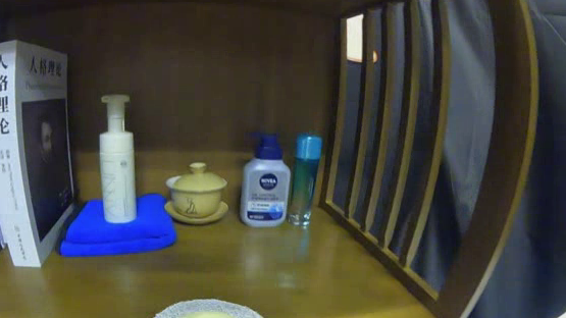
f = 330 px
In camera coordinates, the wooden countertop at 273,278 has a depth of 0.306 m.
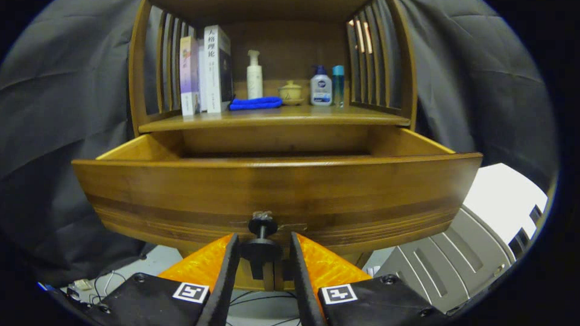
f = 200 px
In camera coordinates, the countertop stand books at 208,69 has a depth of 0.384 m.
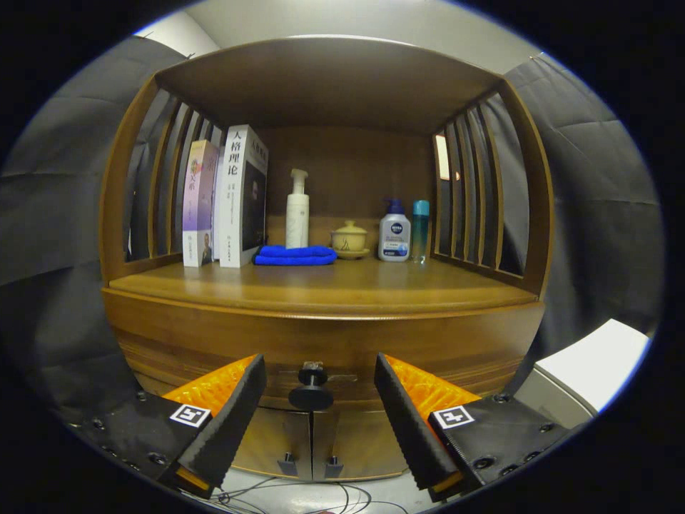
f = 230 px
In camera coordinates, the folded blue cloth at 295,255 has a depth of 0.363 m.
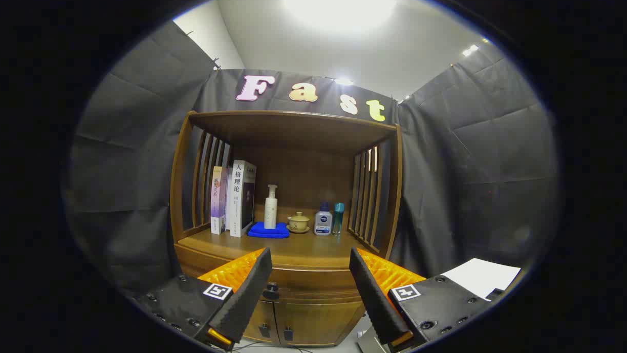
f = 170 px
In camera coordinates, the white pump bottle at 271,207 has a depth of 0.544 m.
